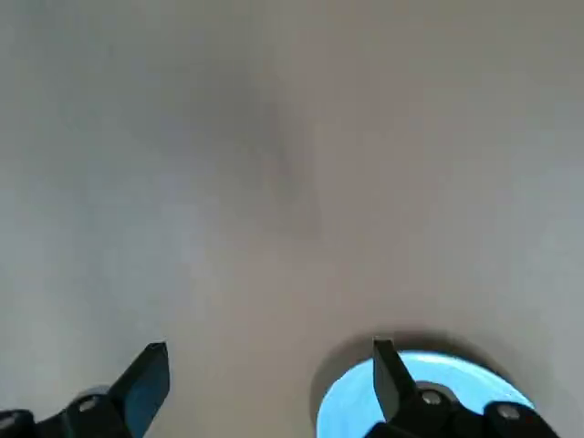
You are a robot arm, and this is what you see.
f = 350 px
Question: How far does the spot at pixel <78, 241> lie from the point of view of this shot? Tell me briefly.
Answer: Along the camera's viewing axis, the spot at pixel <78, 241> is 404 millimetres out.

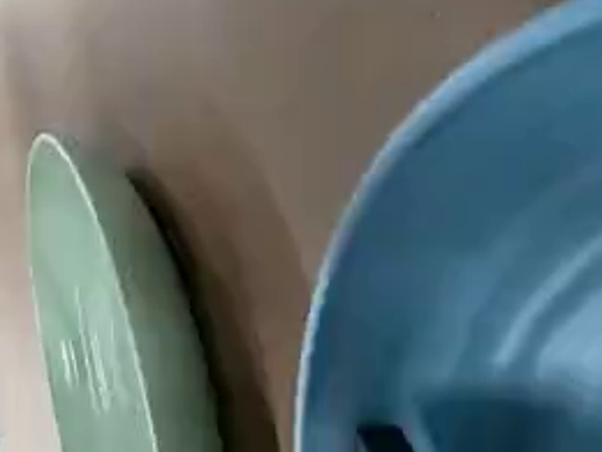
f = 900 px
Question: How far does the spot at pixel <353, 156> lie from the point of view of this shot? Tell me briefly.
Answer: Along the camera's viewing axis, the spot at pixel <353, 156> is 178 millimetres out.

